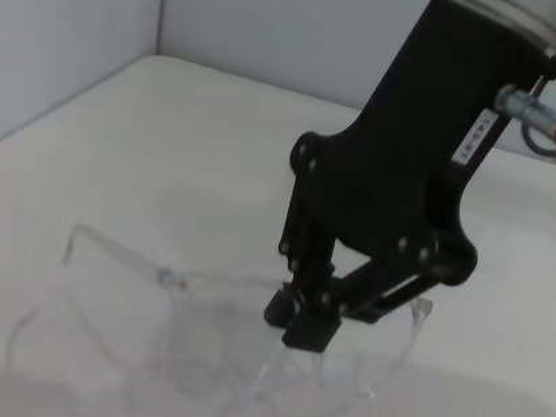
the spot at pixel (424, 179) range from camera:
294 mm
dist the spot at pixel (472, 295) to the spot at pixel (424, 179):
276 mm
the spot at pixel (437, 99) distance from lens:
288 mm
